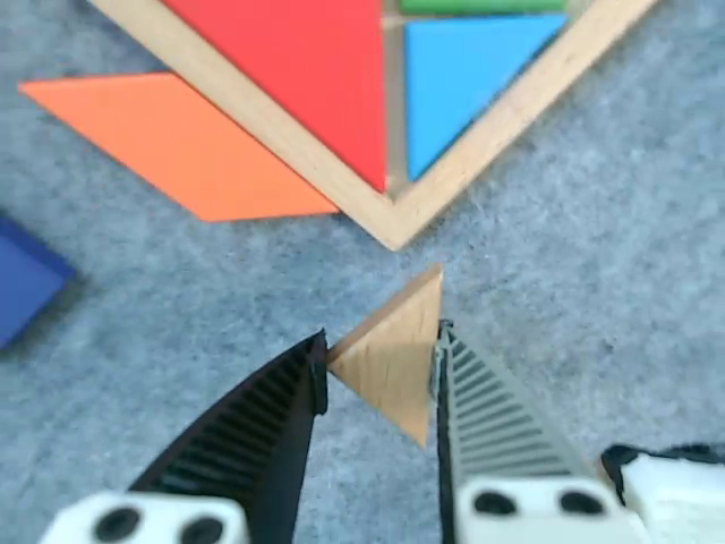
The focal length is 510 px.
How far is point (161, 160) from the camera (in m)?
0.120
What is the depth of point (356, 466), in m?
0.177
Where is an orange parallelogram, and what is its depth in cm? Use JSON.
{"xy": [181, 143], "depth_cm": 11.8}
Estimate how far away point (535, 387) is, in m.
0.163
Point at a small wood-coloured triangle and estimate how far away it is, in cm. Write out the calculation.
Pixel: (392, 363)
Edges: (334, 346), (431, 355)
Size in pixels = sqrt((431 - 334)^2 + (355 - 346)^2) = 97 px
Actual size ≈ 2.4 cm
Depth = focal length * actual size / size in pixels = 510 * 2.4 / 97 = 12.6 cm
